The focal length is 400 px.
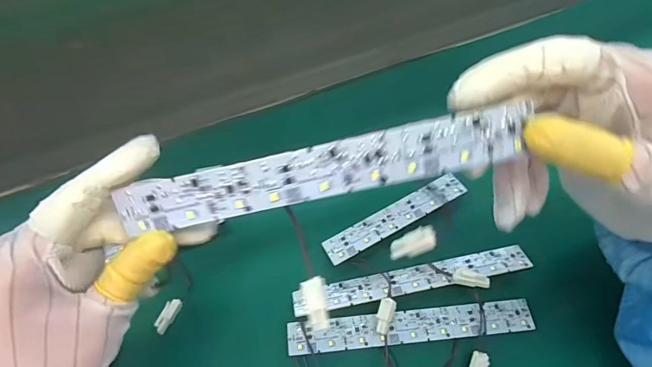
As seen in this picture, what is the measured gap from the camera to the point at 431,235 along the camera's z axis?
21.3 centimetres

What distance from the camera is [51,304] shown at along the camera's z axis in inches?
6.70

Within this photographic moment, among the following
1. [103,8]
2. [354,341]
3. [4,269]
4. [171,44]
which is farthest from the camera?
[171,44]

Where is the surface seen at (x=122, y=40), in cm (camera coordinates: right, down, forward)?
(-24.4, -17.2, 48.1)

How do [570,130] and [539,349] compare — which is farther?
[539,349]

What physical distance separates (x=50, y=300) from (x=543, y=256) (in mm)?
328

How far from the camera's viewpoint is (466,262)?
32.8cm

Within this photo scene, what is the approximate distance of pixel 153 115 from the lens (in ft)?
1.639

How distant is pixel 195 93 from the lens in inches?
21.25

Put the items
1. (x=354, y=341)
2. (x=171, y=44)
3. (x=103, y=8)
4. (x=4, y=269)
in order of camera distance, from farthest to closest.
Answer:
(x=171, y=44), (x=103, y=8), (x=354, y=341), (x=4, y=269)

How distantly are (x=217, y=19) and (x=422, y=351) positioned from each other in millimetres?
484

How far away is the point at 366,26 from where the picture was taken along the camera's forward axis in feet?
1.830

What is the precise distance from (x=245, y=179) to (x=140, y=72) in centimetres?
39.1

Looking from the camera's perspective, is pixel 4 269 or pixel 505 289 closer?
pixel 4 269

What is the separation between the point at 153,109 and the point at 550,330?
1.582 ft

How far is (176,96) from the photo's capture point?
0.525m

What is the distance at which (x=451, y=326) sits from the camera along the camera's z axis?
31.5cm

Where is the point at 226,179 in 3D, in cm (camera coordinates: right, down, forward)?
(-4.5, -0.2, 18.2)

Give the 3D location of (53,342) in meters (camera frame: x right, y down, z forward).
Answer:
(-0.115, 0.067, 0.169)

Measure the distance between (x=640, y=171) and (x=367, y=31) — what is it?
0.460 metres

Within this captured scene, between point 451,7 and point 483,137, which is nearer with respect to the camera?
point 483,137

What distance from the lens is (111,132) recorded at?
459 mm

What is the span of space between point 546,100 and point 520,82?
2.7 centimetres
